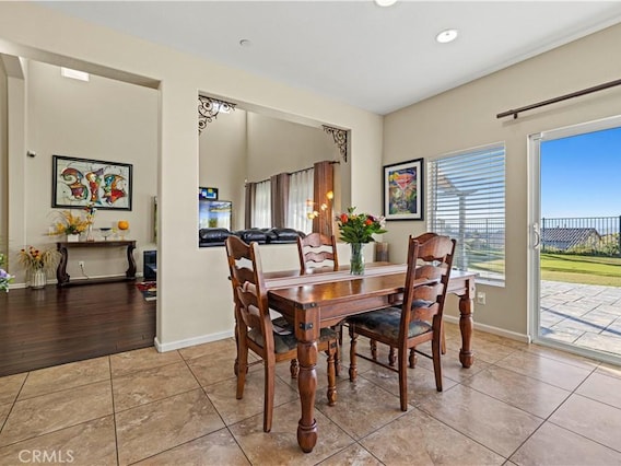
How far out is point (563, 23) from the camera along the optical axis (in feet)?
7.86

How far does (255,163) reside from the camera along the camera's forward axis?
26.3 feet

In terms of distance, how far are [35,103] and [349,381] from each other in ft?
23.7

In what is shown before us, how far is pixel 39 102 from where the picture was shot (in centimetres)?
570

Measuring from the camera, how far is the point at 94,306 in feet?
13.6

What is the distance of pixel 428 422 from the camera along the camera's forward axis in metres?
1.71

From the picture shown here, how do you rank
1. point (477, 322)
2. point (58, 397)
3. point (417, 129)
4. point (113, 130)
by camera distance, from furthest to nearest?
point (113, 130)
point (417, 129)
point (477, 322)
point (58, 397)

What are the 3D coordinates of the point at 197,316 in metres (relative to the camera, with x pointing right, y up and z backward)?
(-1.08, -0.80, -2.93)

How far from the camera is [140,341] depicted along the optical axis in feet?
9.64

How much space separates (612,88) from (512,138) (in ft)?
2.52

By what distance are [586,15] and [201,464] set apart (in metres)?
3.92

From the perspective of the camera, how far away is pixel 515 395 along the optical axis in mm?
1973

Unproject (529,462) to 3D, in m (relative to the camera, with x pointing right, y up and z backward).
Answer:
(1.04, -1.08, -1.42)

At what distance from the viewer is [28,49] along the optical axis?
227 centimetres

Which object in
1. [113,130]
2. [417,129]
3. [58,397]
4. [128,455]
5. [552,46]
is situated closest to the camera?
[128,455]

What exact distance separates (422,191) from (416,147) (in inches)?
23.6

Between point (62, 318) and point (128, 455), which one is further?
point (62, 318)

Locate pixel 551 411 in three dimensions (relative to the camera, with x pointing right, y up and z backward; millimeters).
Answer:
(1447, -1072, -1797)

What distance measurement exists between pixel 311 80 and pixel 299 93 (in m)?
0.24

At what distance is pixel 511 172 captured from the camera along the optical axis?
9.95 feet

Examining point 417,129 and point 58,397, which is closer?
point 58,397

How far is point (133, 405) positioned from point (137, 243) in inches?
217

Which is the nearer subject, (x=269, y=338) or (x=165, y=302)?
(x=269, y=338)
